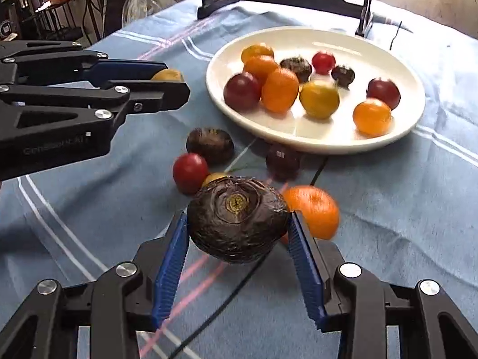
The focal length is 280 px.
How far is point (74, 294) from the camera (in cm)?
6.6
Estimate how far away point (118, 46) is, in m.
0.47
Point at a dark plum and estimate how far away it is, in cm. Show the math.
Pixel: (282, 159)
Edges: (265, 159), (299, 169)
Size in pixels = sqrt((299 - 265)^2 + (169 - 159)^2) = 35 px
Physical size: about 3.0 cm
Distance from the camera = focal length * physical size / size in pixels = 280 * 3.0 / 35 = 24.0 cm
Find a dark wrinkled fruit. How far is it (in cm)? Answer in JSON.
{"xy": [238, 224], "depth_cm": 11.2}
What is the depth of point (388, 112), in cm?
23.0
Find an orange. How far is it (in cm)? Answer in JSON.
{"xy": [312, 209], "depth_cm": 17.0}
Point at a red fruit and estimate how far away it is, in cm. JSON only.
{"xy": [190, 173], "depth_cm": 21.8}
